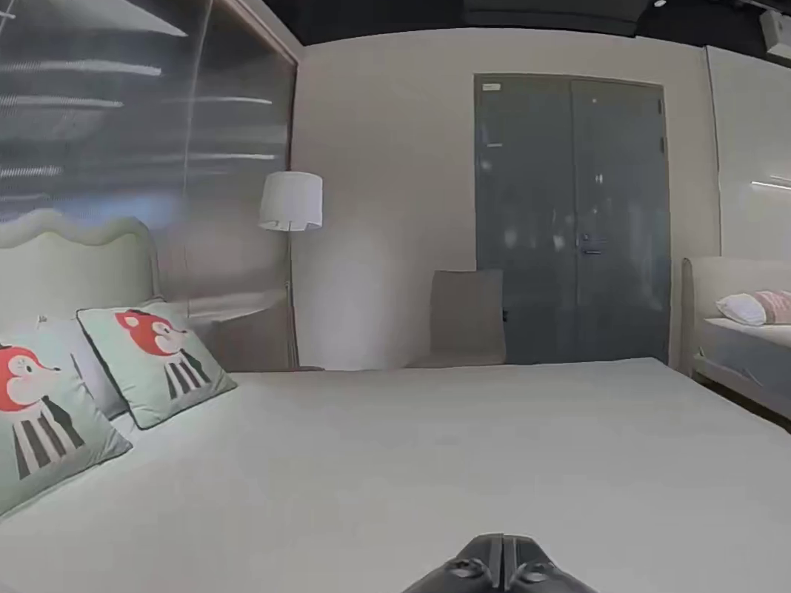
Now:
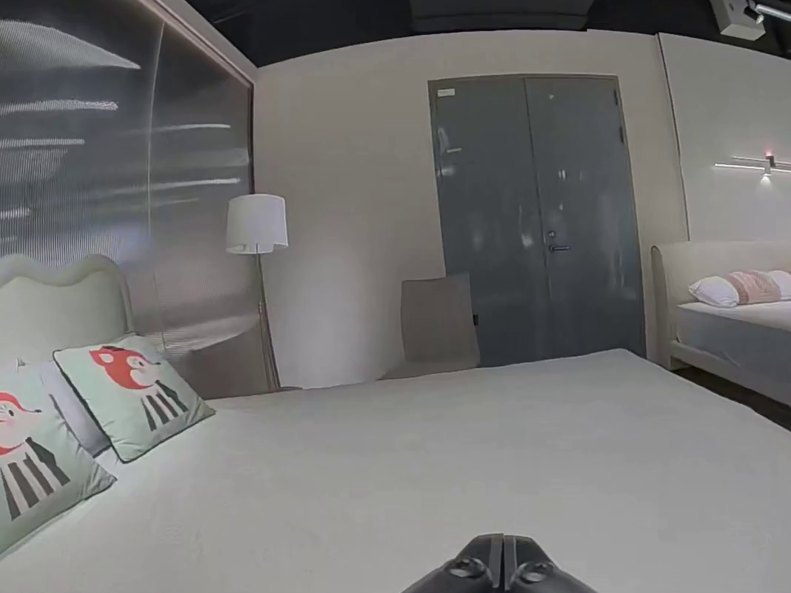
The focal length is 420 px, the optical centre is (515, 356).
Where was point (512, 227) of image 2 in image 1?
[545, 228]
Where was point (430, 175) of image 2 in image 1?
[469, 168]
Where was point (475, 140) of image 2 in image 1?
[516, 137]
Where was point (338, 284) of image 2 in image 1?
[367, 269]
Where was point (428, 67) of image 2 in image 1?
[475, 60]
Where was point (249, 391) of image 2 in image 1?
[272, 367]
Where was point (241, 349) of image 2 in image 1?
[265, 325]
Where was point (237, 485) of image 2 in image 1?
[260, 461]
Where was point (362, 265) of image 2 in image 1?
[393, 252]
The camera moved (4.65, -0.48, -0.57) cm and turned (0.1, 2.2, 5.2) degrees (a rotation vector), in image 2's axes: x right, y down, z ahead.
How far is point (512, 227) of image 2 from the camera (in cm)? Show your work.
Same point in image 1: (545, 228)
Lens distortion: small
With the camera's turn undone = (545, 228) rotated by (-0.1, -2.2, -5.2) degrees = (517, 228)
Shift in x = 517 - 512 = 5 px, too small to triangulate
Depth ≈ 287.7 cm
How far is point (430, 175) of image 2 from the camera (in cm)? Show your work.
Same point in image 1: (469, 168)
Lens distortion: too large to triangulate
Depth ≈ 273.6 cm
